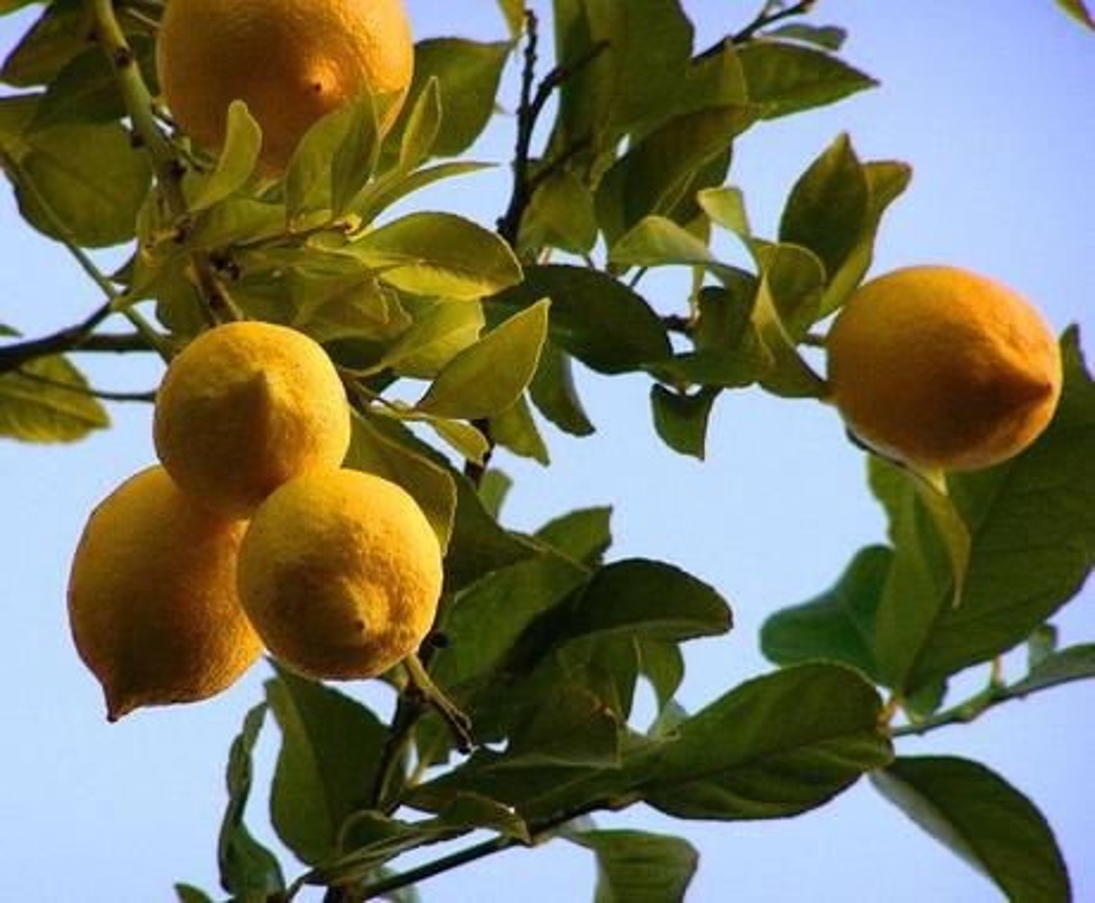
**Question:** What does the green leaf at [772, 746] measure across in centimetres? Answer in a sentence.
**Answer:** In reality, the green leaf at [772, 746] is 5.3 cm wide.

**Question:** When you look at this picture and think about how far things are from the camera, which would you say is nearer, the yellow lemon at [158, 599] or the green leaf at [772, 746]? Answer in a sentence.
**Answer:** In the comparison between the yellow lemon at [158, 599] and the green leaf at [772, 746], the closer to the camera is the yellow lemon.

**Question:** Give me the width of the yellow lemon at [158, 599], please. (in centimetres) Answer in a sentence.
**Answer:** To fit around the yellow lemon at [158, 599], the fingers should spread 7.2 cm.

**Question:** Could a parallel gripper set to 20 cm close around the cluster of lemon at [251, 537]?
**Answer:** Yes.

